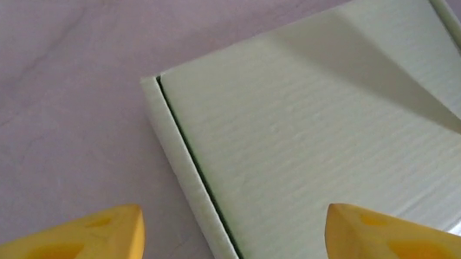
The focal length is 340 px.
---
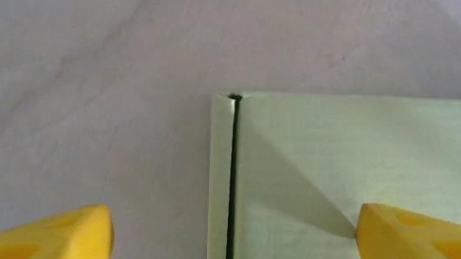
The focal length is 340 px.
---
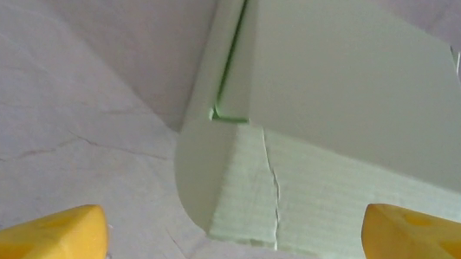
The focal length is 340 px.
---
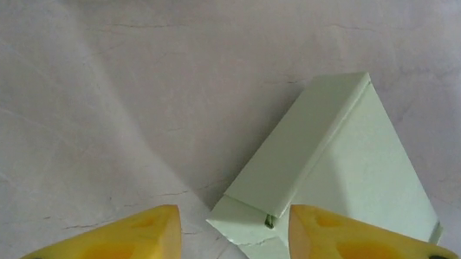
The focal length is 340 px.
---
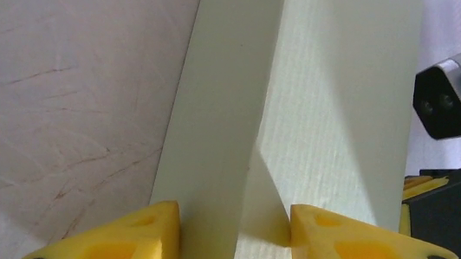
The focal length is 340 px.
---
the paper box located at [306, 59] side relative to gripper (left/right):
right
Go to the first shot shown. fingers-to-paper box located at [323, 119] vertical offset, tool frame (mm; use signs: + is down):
-4
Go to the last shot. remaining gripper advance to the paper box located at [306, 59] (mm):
25
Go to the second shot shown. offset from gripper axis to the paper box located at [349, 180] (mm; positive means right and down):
35, -4
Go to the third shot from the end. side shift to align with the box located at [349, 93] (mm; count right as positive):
52
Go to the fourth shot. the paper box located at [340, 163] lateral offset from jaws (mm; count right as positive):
59
